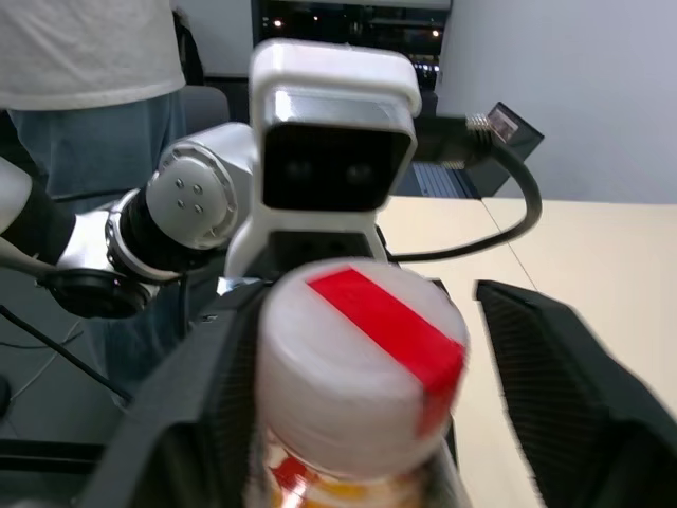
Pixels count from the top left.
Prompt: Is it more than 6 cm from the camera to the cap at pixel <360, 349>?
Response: Yes.

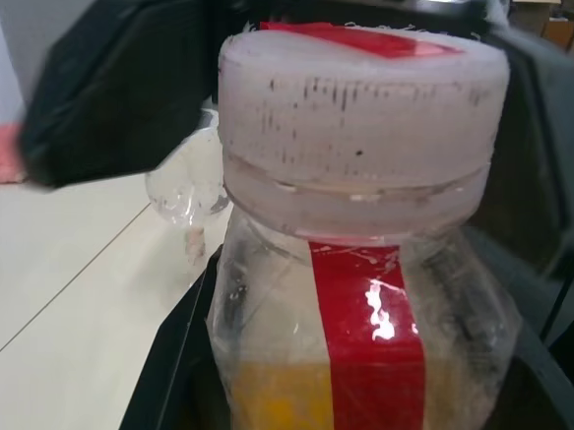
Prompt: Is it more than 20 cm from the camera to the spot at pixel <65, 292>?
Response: Yes.

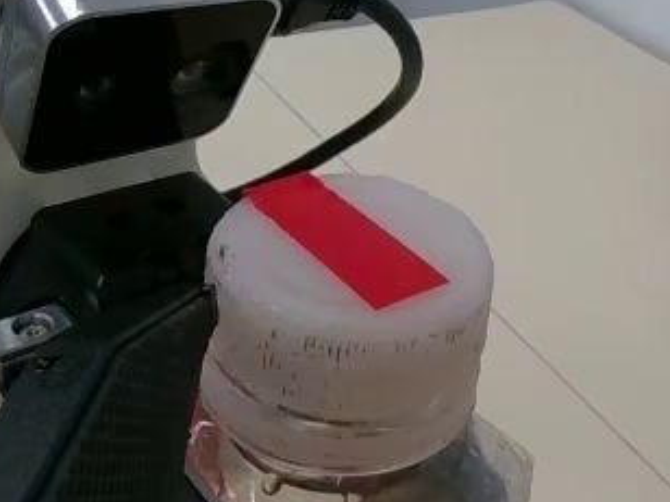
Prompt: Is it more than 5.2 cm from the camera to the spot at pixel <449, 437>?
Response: Yes.

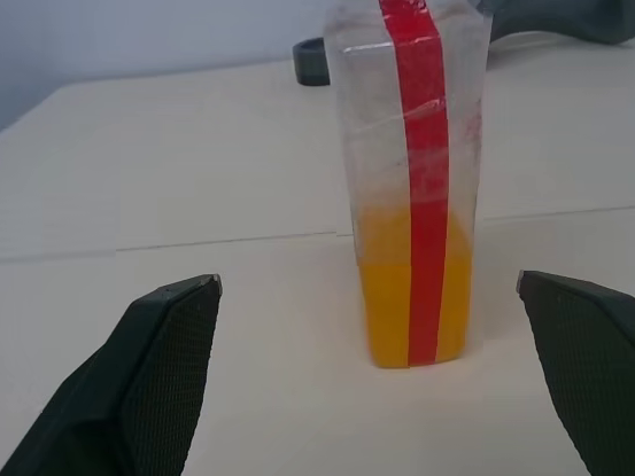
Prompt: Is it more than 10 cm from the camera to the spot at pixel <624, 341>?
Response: No.

